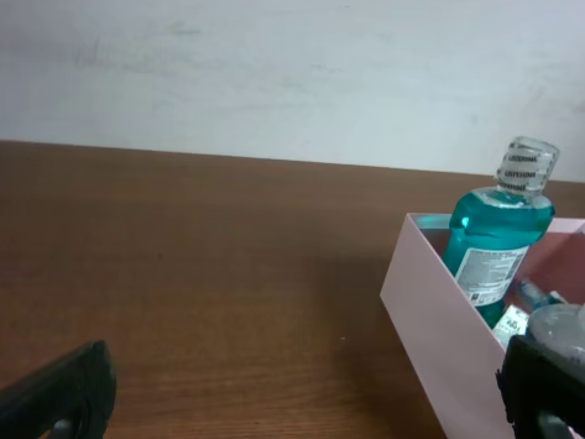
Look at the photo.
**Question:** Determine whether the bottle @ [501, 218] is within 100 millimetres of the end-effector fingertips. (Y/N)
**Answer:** N.

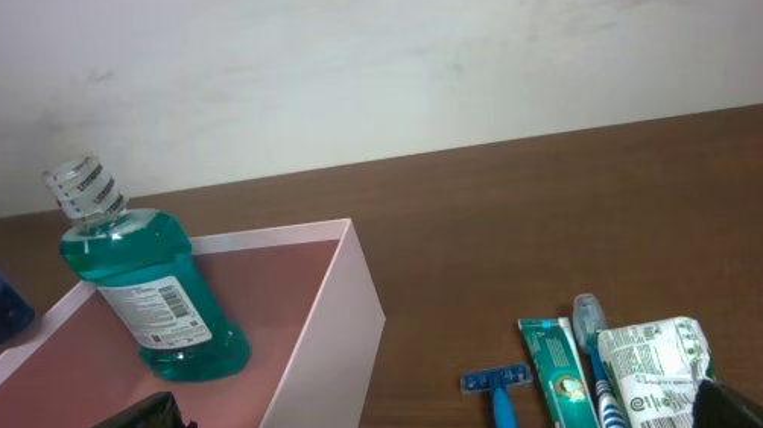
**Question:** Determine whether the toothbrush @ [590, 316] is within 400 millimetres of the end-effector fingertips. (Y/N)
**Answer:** Y.

